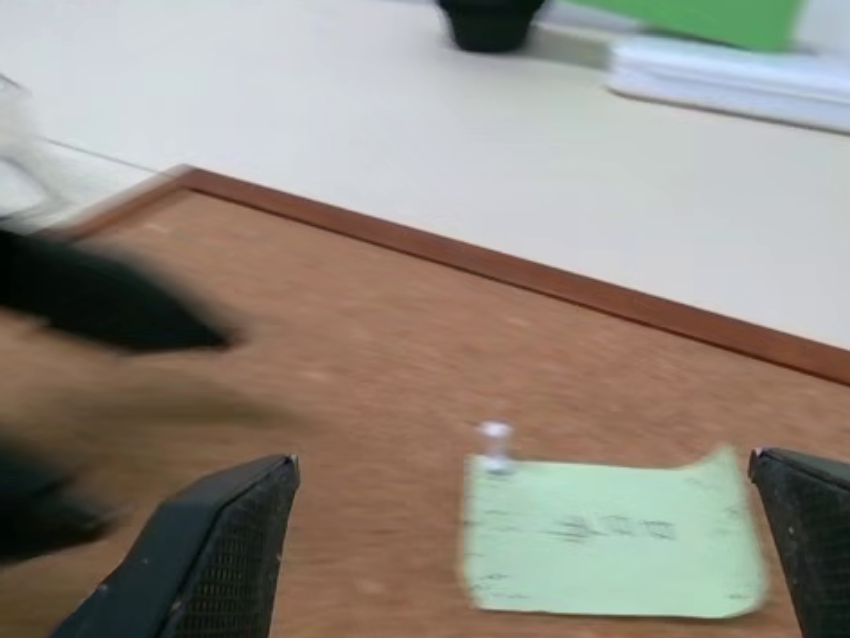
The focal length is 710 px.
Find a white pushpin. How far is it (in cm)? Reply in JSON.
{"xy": [496, 434], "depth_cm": 19.1}
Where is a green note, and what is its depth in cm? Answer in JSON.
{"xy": [561, 538], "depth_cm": 18.0}
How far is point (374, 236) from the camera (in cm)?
29.6
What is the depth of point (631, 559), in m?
0.175
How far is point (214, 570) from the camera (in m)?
0.069
